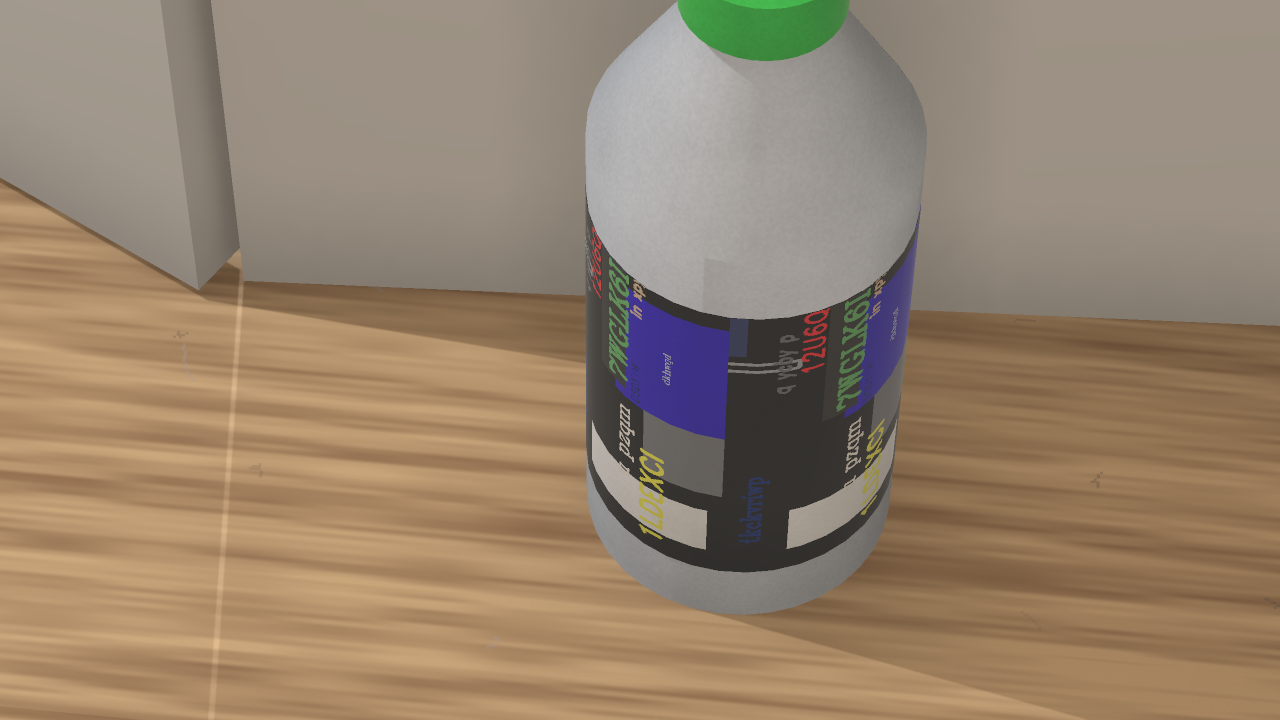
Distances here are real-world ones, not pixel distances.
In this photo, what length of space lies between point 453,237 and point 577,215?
27 millimetres

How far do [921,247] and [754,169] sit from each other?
0.131 metres

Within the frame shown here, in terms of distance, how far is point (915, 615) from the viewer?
2.482 feet

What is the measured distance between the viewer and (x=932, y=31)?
735 millimetres

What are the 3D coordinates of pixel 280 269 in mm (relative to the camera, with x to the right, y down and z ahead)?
(-76, -19, 803)

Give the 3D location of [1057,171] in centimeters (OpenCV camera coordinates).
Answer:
(8.4, -3.8, 76.6)

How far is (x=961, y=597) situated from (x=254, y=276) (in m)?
0.166

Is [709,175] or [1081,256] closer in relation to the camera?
[709,175]

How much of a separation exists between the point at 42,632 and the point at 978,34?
0.217 metres

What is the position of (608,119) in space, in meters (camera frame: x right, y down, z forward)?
(-0.006, -0.043, 0.679)

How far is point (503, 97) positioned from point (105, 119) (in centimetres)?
8.4

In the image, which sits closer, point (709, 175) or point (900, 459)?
point (709, 175)

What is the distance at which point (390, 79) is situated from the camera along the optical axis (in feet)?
2.472

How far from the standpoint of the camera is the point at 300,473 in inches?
30.56

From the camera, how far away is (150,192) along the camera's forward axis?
0.784m

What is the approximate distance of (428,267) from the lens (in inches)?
31.49

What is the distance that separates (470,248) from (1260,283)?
0.164 meters

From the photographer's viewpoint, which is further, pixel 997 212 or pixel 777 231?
pixel 997 212

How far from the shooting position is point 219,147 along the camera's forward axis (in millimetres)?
779

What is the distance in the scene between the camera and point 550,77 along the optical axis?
29.55 inches

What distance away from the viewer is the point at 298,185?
0.781 meters
